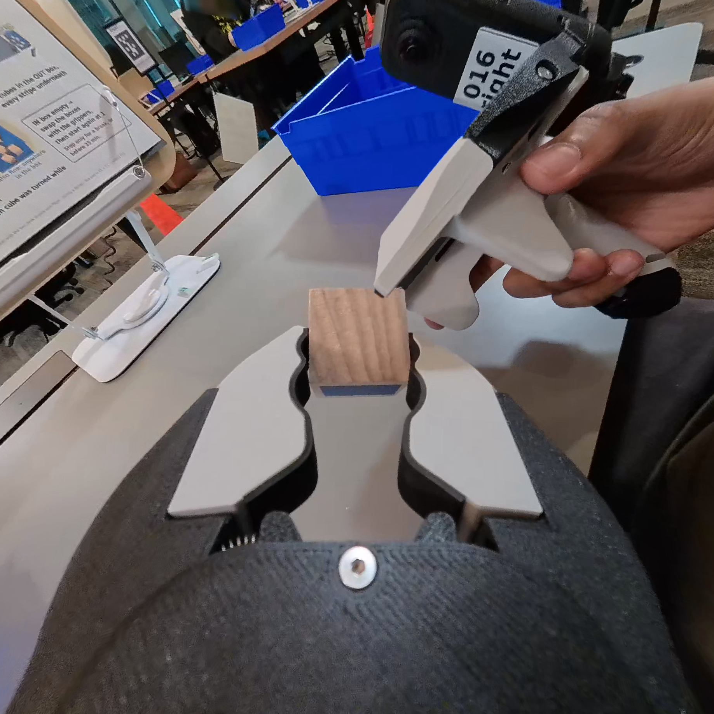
Q1. Tell me the distance between the camera and the point at (373, 504). Answer in millimetres. Number only.
A1. 193

Q2. Could you estimate how far the point at (378, 29) is from the camera (millimetres)? Number only.
A2. 2375

Q3. Work out how far the point at (150, 452) is from the camera's viewpoint. Answer in millimetres. Number only.
A3. 75

Q4. Any idea how far the point at (632, 109) is from the point at (565, 112) (millimetres)? Number only.
A4. 52

Q5. From the camera, how far is the point at (565, 112) (millimetres)? Number only.
A5. 154

